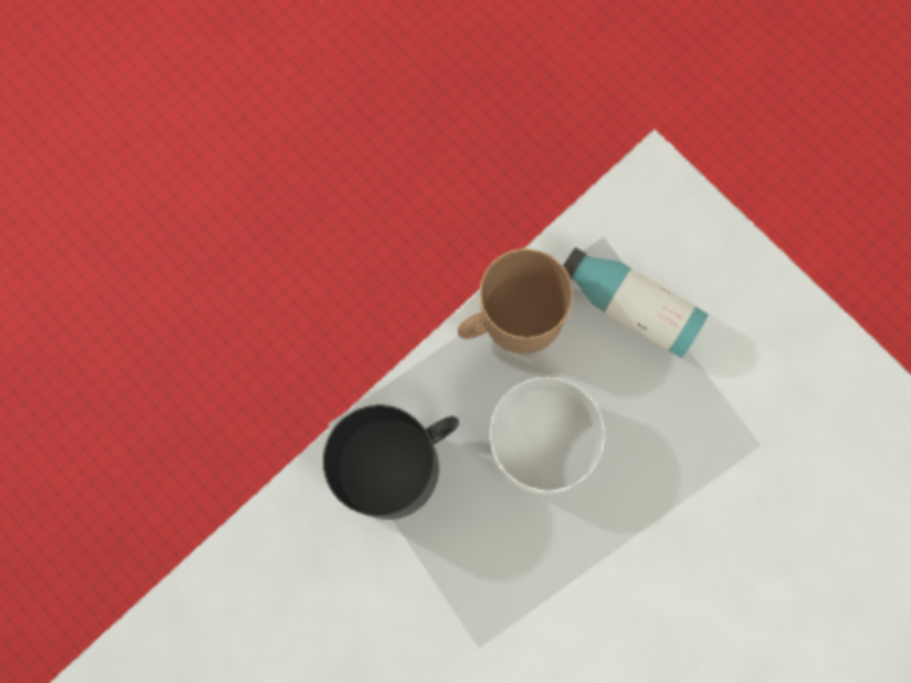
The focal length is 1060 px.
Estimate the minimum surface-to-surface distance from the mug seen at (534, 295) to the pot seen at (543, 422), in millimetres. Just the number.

32

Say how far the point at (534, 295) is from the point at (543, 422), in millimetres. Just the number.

125

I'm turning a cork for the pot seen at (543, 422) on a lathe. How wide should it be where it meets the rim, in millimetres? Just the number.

100

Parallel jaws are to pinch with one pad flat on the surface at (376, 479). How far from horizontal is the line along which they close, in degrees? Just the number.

90

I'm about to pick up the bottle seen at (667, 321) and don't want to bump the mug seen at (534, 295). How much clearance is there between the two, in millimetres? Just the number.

9

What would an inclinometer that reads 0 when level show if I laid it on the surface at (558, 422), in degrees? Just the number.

0

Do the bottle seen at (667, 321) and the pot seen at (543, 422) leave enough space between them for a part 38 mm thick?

Yes.

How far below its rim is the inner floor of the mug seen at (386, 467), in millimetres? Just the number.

89

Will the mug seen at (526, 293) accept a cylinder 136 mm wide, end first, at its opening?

No.

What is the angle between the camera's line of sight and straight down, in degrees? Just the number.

12

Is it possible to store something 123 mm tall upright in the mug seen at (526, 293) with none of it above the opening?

No.

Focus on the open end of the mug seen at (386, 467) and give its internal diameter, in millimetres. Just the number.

94

